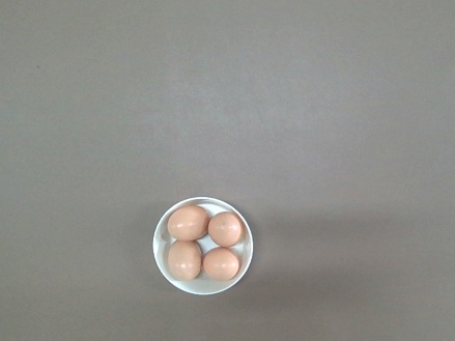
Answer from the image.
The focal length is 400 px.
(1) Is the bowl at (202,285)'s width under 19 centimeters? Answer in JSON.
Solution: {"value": true}
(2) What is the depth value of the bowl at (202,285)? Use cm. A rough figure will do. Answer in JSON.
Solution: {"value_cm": 49}
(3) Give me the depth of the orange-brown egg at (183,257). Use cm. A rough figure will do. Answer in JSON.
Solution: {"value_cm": 48}
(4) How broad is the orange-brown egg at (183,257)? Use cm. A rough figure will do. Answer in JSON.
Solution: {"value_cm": 4}
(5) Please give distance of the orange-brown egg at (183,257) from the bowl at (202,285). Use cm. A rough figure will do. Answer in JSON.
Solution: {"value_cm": 4}
